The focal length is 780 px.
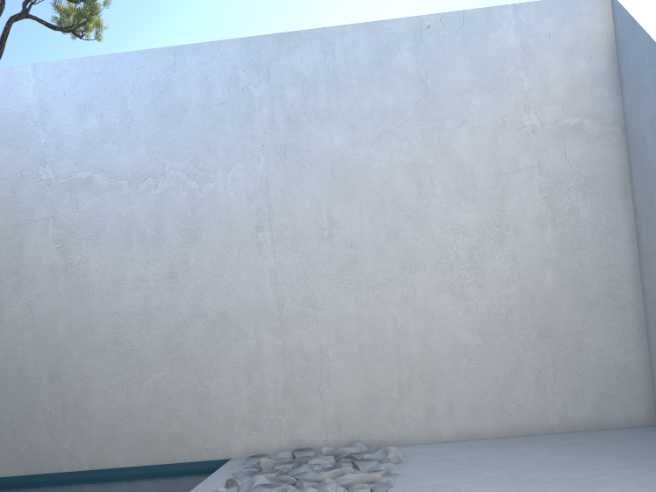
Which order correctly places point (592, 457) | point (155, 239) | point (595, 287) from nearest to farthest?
point (592, 457) → point (595, 287) → point (155, 239)

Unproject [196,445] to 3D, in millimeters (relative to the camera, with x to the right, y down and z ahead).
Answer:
(-863, 1301, 5013)

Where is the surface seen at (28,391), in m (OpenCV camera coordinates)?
(-2.00, 0.97, 5.16)

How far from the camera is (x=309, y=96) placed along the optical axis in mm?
5157

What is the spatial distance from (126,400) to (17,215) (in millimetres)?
1451

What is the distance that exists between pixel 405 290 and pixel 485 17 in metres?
1.84

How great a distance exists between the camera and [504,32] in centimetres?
507

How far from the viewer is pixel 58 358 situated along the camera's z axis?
16.9ft

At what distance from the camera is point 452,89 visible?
507 cm

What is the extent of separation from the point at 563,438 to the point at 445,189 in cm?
171

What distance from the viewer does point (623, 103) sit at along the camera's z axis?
4.91 meters

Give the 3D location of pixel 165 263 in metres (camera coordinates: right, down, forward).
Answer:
(-1.07, 0.12, 5.15)

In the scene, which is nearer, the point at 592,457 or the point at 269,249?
the point at 592,457

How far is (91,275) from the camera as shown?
519 cm

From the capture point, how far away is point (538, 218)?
493 cm

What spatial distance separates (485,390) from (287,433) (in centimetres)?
130

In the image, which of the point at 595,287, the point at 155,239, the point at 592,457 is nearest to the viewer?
the point at 592,457

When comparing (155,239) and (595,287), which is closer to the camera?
(595,287)

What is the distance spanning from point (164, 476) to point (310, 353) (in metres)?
1.20

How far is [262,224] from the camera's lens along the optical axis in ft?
16.8

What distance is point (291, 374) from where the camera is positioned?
499 centimetres

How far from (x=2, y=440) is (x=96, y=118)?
2.24 meters

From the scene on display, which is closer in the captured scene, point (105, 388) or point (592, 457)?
point (592, 457)
